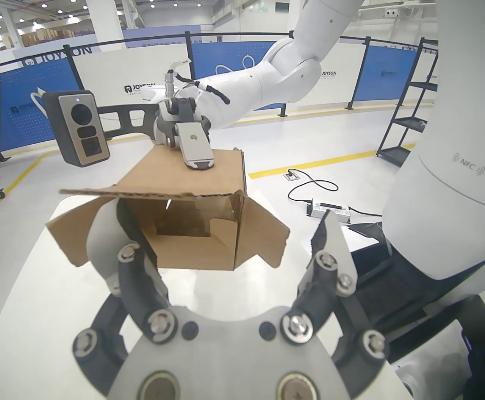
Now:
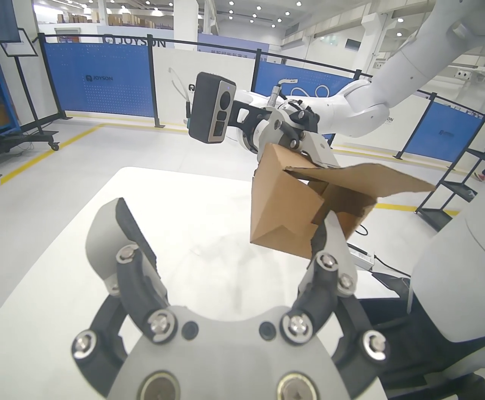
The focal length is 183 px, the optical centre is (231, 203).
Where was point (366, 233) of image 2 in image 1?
[336, 188]
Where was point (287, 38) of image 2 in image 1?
[216, 15]
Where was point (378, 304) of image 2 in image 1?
[361, 255]
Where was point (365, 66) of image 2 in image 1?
[296, 25]
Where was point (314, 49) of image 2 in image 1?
[246, 20]
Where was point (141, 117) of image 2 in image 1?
hidden
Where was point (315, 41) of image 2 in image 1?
[244, 12]
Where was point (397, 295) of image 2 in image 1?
[376, 241]
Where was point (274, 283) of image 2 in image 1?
[249, 276]
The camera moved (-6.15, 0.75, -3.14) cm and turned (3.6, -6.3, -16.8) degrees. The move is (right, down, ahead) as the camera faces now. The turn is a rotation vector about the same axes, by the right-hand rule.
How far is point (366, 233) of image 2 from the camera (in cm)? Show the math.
Match in image 1: (336, 188)
Lens distortion: small
Without the rotation = (336, 188) rotated by (-3.6, 6.3, 16.8) degrees = (363, 235)
Shift in x = 363 - 366 = -3 px, too small to triangulate
Depth by eye ≈ 147.1 cm
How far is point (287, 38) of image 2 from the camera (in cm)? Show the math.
Match in image 1: (216, 15)
Lens distortion: too large to triangulate
Depth by eye ≈ 461.6 cm
